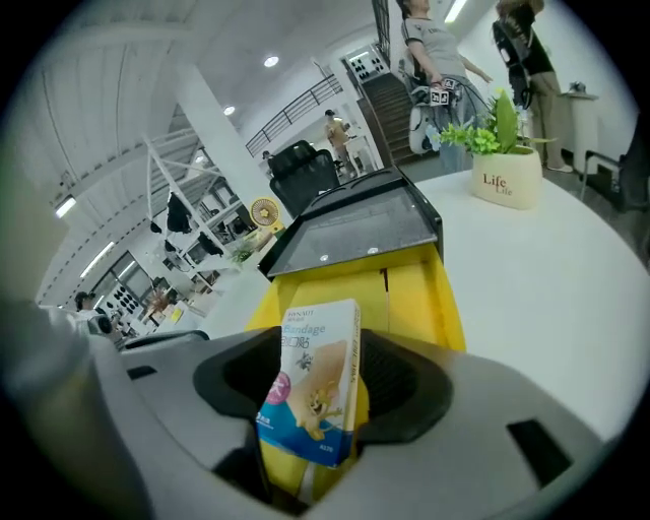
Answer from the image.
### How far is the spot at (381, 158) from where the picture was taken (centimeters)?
222.7 centimeters

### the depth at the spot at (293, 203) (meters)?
1.122 meters

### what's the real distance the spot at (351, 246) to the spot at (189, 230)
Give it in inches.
66.1 inches

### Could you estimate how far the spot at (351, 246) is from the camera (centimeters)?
16.2 centimeters

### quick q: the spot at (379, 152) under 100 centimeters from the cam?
No

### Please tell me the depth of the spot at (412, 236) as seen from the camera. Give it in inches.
4.9 inches

